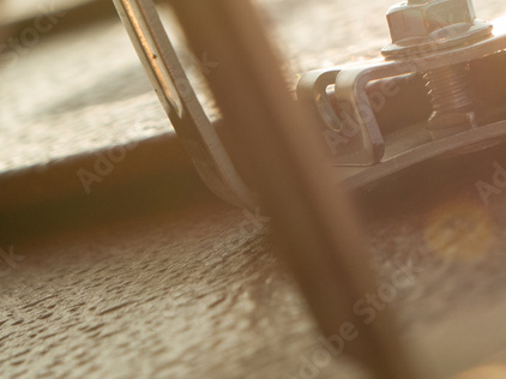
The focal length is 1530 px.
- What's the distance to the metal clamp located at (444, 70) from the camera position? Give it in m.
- roughly 0.233 m
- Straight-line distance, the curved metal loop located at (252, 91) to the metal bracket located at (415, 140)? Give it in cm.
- roughly 7.6 cm
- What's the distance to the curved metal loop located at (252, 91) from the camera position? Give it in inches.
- roughly 6.2 in
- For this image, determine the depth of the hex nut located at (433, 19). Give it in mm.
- roughly 237 mm
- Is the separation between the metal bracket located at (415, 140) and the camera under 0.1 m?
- no
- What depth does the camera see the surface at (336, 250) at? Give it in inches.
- roughly 6.4 in
